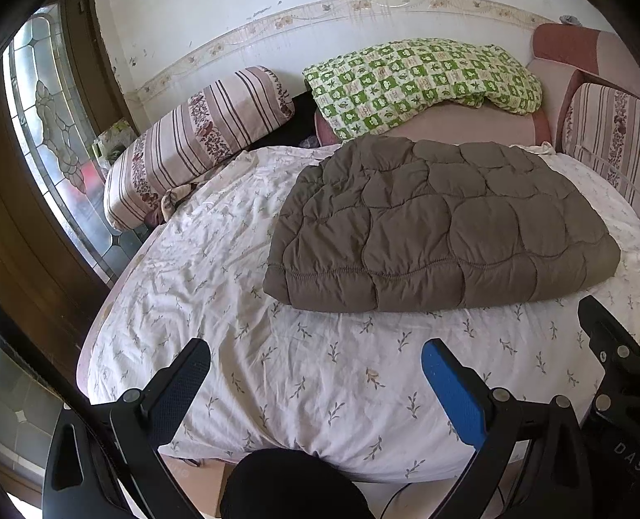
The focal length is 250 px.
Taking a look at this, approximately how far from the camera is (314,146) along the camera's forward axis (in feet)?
2.490

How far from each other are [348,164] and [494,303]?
0.306 metres

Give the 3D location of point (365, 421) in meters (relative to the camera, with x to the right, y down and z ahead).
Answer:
(0.044, 0.155, 0.204)

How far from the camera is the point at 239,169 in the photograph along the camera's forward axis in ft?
2.368

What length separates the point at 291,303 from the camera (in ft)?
0.982

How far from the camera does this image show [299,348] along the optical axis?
0.918ft

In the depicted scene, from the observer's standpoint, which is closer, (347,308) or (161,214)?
(347,308)

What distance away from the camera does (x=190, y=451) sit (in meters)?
0.208

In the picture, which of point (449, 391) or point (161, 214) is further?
point (161, 214)

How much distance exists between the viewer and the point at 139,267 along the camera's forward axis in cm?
51.0

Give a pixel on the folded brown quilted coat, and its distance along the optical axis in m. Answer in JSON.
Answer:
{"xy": [438, 227], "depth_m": 0.257}

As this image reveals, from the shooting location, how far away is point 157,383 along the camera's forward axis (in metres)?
0.068

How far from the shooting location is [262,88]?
623 mm

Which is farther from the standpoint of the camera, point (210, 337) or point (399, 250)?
point (210, 337)

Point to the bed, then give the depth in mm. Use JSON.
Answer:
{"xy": [276, 362], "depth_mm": 270}

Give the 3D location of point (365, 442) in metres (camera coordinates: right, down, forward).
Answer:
(0.043, 0.172, 0.190)

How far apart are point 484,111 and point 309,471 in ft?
2.952

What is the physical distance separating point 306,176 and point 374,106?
33.9 cm

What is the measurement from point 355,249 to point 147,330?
36.2 cm
